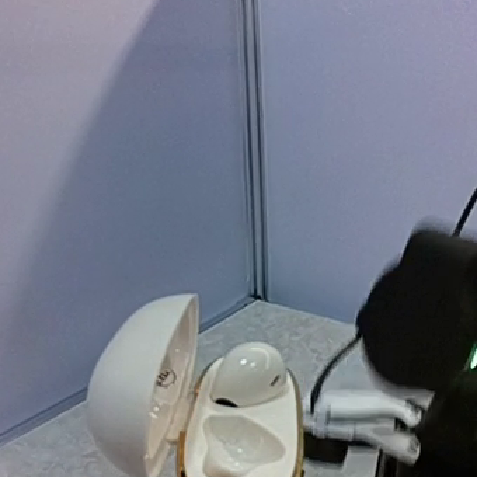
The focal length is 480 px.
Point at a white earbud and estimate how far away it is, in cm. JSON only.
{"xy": [253, 376], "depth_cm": 9.5}
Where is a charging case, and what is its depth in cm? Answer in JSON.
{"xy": [240, 455], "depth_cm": 8.1}
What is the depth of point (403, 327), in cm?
18.0
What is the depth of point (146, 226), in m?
0.783
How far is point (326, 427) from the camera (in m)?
0.249
